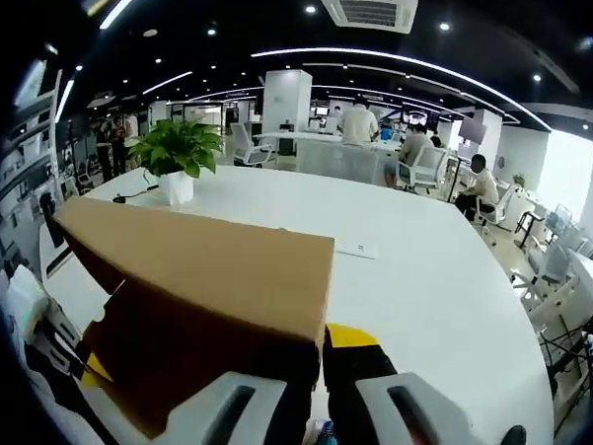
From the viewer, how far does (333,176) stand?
1247mm

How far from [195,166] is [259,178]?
14.96 inches

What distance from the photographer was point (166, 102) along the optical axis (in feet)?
16.330

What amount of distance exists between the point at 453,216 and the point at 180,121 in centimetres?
113.6

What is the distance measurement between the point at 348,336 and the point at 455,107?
6.552 meters

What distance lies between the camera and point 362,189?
896 mm

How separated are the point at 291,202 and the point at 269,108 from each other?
508.5cm

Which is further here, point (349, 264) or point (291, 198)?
point (291, 198)

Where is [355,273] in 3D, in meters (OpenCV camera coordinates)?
(0.122, 0.106, 0.411)

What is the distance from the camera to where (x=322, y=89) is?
5.341 metres

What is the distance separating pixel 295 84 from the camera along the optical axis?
14.501 ft

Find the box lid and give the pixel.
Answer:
[207, 276]

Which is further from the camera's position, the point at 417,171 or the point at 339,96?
the point at 339,96

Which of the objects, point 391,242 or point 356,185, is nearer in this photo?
point 391,242

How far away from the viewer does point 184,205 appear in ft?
2.259

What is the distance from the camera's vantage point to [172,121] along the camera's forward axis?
55.7 centimetres

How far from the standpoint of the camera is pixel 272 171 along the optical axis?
1104mm

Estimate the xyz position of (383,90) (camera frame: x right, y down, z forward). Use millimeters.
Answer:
(2430, -3894, 4788)
